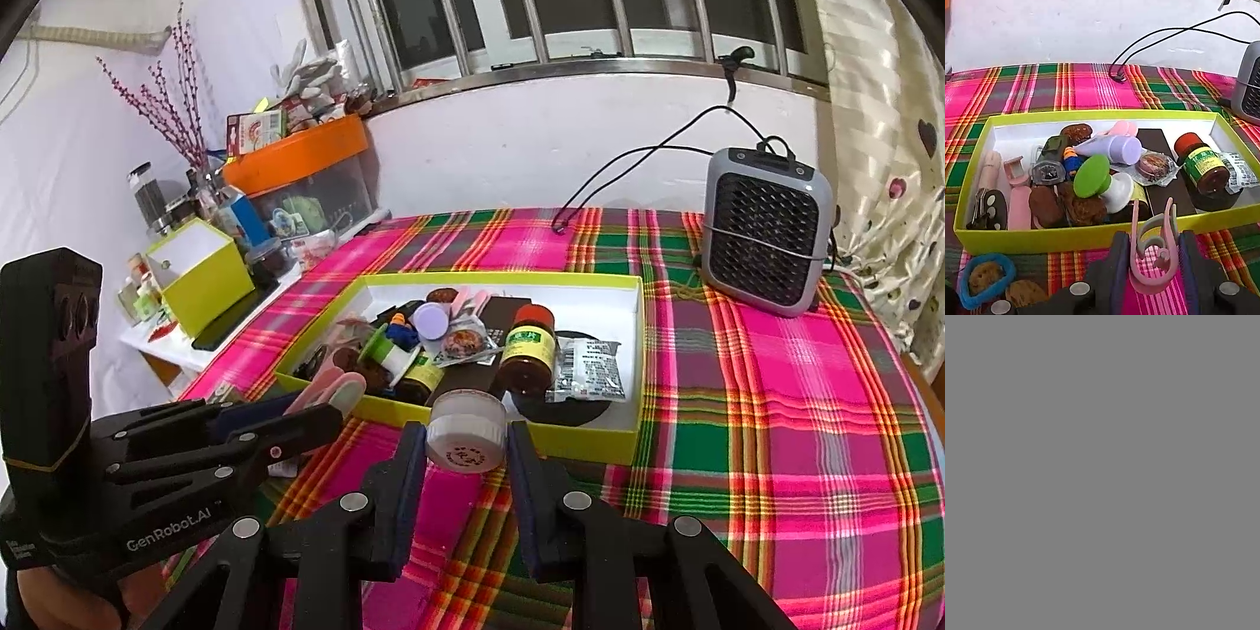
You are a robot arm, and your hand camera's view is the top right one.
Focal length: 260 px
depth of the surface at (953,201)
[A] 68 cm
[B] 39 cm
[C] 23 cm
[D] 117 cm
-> [C]
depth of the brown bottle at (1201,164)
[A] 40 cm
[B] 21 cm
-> [B]
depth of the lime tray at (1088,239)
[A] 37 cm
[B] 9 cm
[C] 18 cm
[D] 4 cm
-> [C]
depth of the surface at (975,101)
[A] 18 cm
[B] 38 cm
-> [B]
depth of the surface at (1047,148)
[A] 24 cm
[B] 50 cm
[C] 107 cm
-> [A]
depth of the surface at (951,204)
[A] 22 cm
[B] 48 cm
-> [A]
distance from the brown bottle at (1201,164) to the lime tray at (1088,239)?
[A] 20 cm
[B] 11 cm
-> [B]
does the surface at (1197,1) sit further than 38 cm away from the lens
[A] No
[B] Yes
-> [B]
